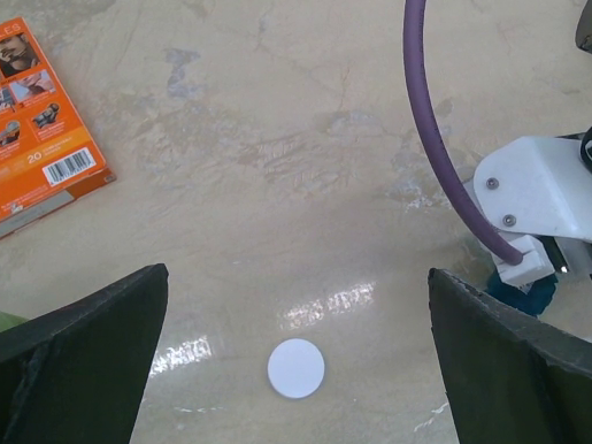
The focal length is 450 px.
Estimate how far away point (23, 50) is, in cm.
37.1
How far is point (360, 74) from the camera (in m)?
0.415
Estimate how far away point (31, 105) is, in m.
0.351
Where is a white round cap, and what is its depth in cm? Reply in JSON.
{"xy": [297, 361], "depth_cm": 30.5}
